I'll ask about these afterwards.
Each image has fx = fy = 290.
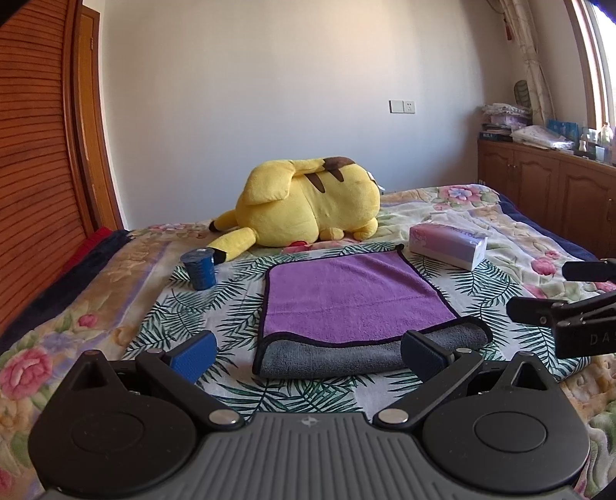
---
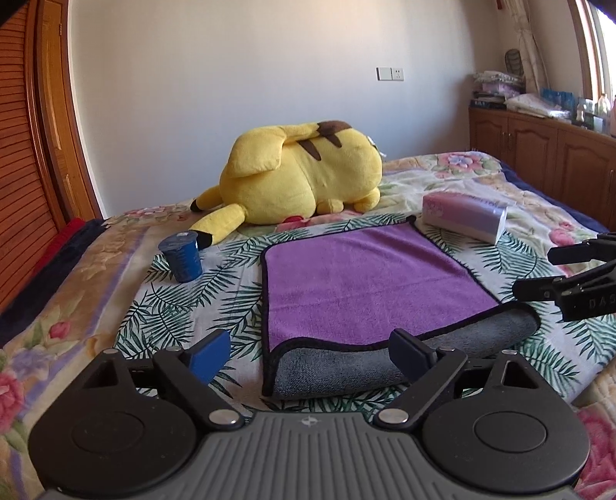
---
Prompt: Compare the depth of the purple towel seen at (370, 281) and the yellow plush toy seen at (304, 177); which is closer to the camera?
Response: Going with the purple towel.

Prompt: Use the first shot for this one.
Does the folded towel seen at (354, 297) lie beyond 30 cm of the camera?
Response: yep

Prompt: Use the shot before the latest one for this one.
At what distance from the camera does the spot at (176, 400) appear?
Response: Maybe 6.5 cm.

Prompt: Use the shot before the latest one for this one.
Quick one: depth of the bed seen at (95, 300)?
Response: Depth: 49.3 cm.

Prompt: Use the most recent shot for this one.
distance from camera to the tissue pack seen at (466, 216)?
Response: Roughly 44.8 cm.

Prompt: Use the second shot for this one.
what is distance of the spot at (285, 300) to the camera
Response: Maybe 35.9 cm.

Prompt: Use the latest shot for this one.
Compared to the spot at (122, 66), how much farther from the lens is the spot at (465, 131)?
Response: The spot at (465, 131) sits 51.5 cm further back.

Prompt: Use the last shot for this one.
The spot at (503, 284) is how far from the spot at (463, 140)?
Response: That's roughly 175.5 cm.

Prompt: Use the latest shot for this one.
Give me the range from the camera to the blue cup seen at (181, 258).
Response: The blue cup seen at (181, 258) sits about 41.3 cm away.

